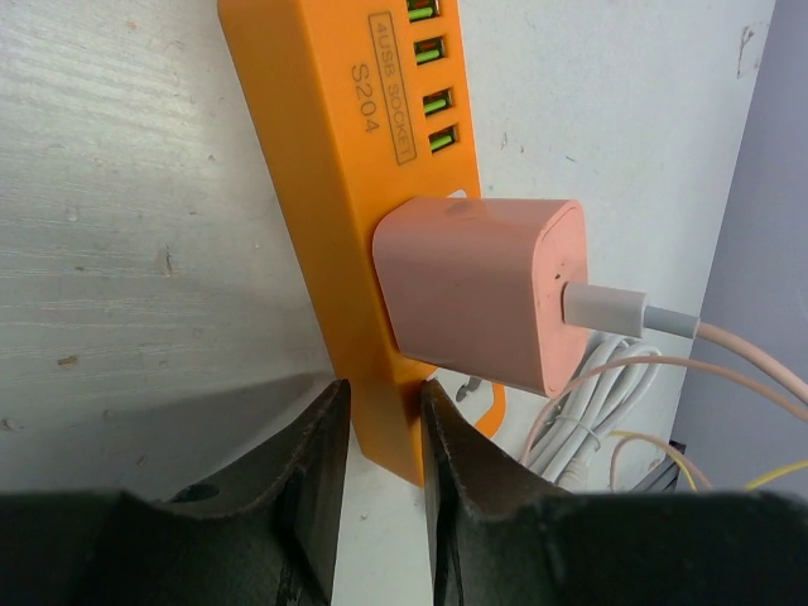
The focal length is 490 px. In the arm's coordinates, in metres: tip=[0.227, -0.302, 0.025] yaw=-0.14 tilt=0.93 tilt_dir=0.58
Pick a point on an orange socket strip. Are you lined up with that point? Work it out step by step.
Orange socket strip: pixel (344, 85)
Going straight down, the gripper lands at: (384, 388)
Gap right in the image ≈ -0.020 m
Gap up in the image ≈ 0.082 m
Image right, in the arm's axes = (cos(yaw), sin(yaw)) = (cos(-0.14), sin(-0.14)) = (0.990, -0.140)
Image up, in the arm's axes = (-sin(yaw), cos(yaw)) = (0.140, 0.990)
Move = gap right × image right + gap up × image up = -0.020 × (0.990, -0.140) + 0.082 × (0.140, 0.990) = (-0.008, 0.084) m
Goal = tip + move = (0.227, -0.302) + (-0.008, 0.084) = (0.219, -0.218) m
Distance to move = √((-0.008)² + 0.084²) = 0.084 m
Lined up (within 0.02 m)? 0.084 ≥ 0.02, so no
